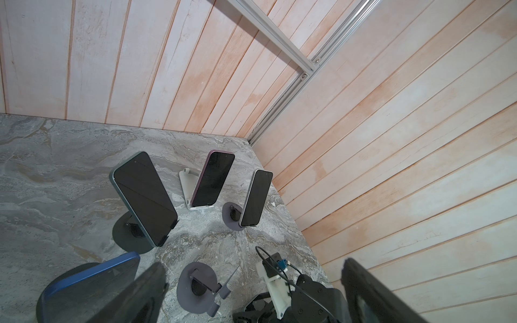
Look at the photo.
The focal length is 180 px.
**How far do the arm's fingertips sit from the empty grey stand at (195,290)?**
About 13.2 inches from the empty grey stand at (195,290).

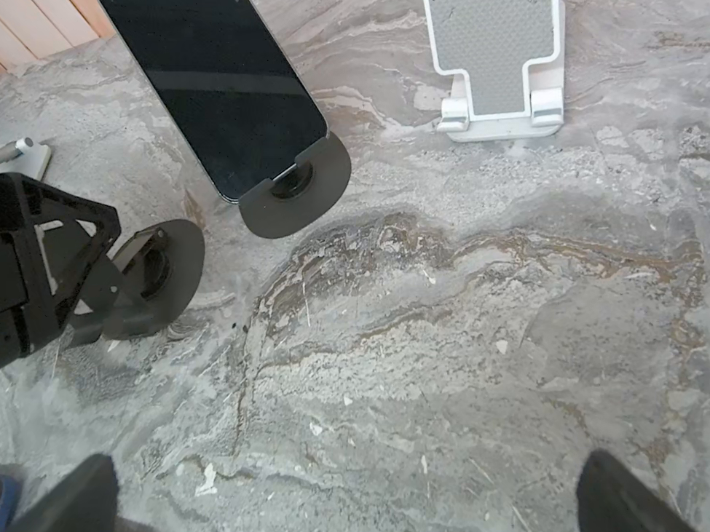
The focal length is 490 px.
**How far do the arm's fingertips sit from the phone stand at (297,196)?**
About 9.3 inches from the phone stand at (297,196).

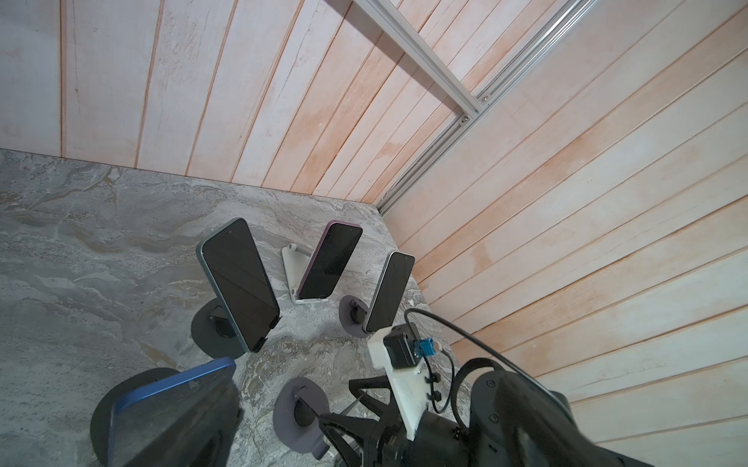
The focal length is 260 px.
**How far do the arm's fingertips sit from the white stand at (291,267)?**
About 16.3 inches from the white stand at (291,267).

